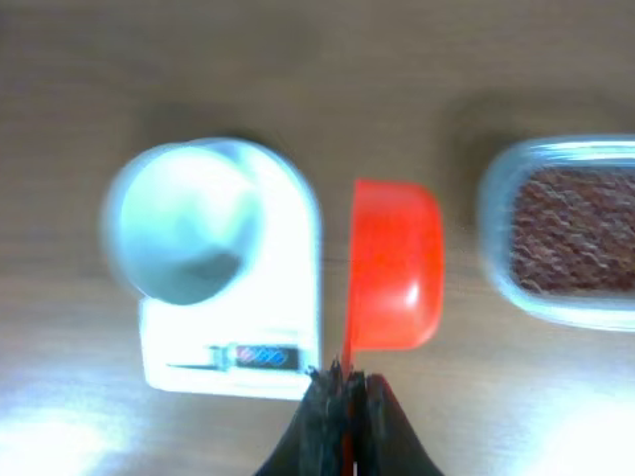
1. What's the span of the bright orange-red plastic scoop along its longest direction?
0.052 m
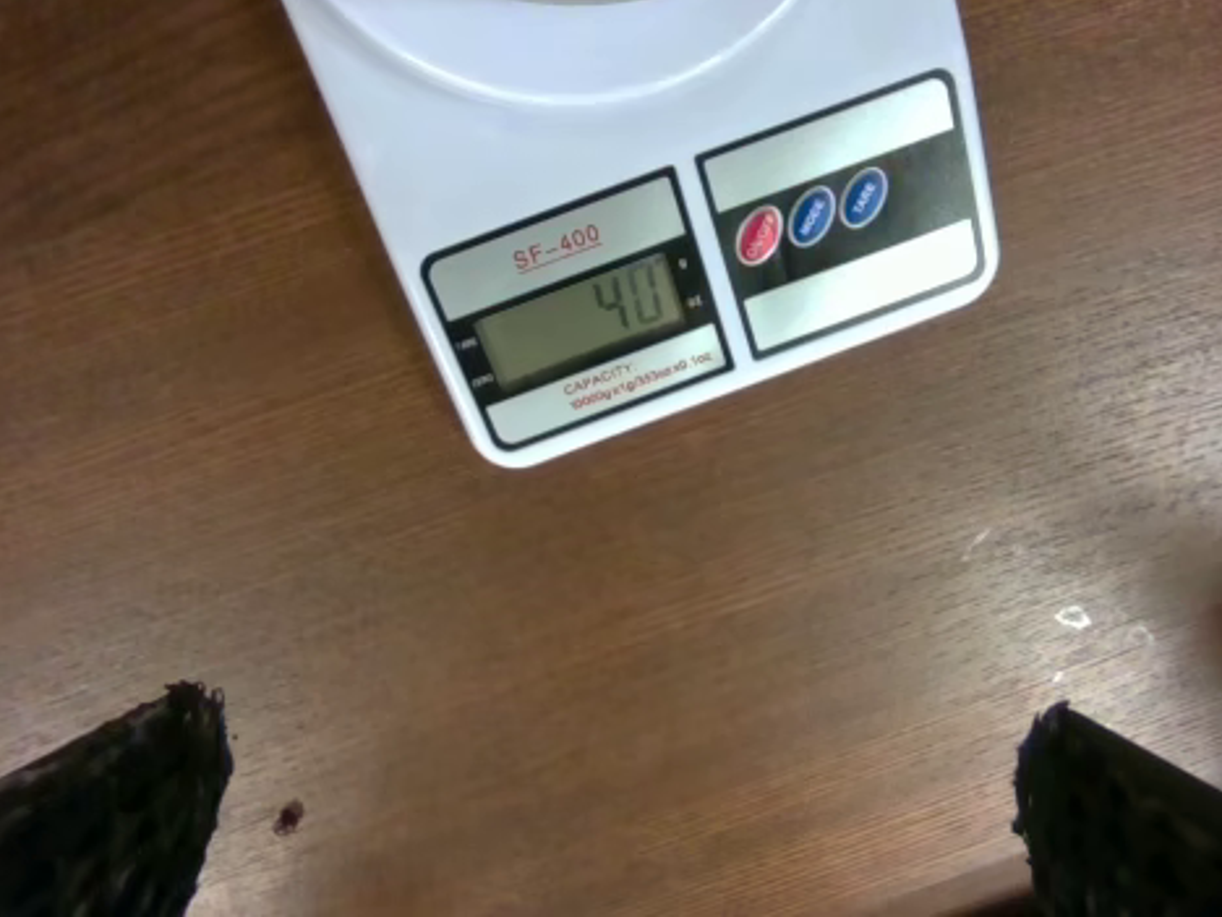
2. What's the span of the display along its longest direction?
0.052 m
